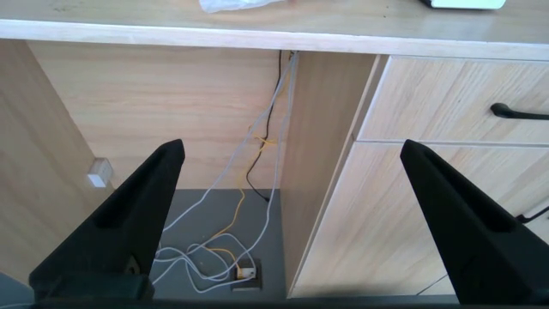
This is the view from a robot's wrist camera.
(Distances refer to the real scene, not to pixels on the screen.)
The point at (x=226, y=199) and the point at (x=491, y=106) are 40 in apart.
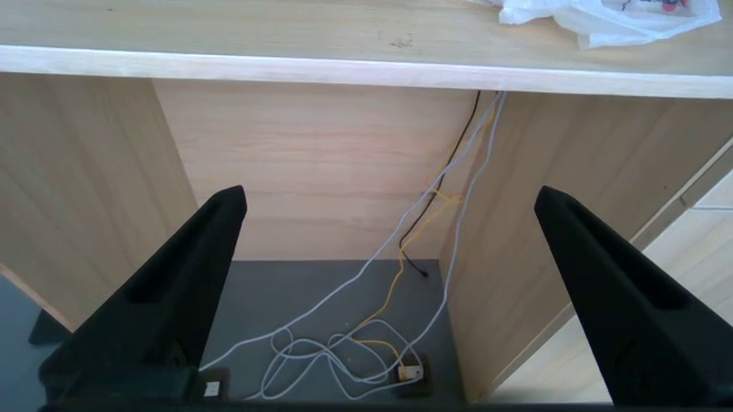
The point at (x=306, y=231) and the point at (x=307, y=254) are 5 in apart.
